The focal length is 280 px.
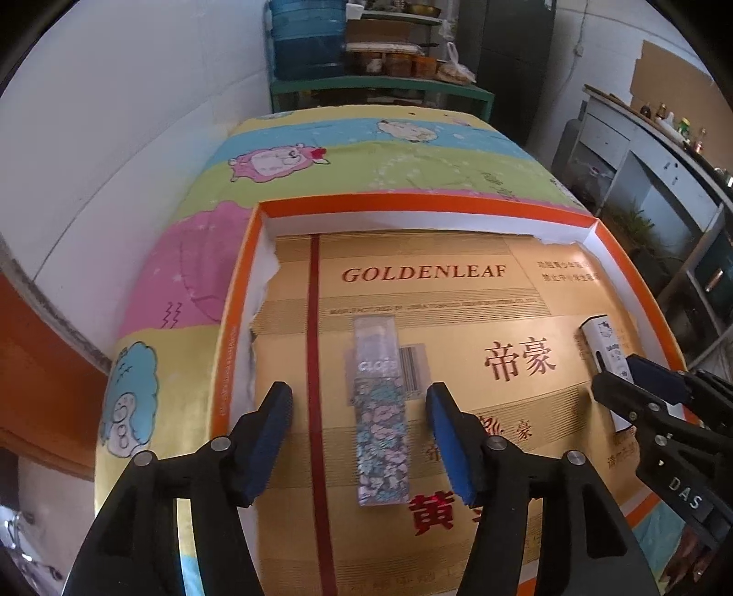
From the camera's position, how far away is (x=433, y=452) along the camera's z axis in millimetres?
111

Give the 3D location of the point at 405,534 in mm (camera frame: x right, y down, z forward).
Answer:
(19, 93, 92)

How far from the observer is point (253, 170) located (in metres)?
0.267

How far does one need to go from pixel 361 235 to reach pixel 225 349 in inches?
4.83

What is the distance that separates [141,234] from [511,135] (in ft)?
7.798

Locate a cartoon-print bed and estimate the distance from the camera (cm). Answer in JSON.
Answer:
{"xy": [367, 156], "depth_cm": 28.5}

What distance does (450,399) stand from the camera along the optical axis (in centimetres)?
10.4

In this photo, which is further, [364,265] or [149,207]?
[149,207]

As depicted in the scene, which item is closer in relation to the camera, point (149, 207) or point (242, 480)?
point (242, 480)

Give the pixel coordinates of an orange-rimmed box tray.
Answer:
[637,294]

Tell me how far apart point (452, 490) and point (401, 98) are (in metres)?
1.845

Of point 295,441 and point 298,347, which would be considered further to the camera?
point 298,347

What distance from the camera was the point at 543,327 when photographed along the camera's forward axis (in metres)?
0.150

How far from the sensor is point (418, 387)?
0.127 meters

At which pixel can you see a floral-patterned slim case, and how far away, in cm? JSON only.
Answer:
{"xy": [383, 440], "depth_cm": 9.8}

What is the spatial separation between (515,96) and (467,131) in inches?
72.70

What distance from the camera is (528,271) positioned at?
18.0cm

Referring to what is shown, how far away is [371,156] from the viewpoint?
0.285 metres

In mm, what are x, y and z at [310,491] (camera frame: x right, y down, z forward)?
(-22, 76, 103)

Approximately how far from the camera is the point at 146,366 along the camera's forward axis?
13.3 cm
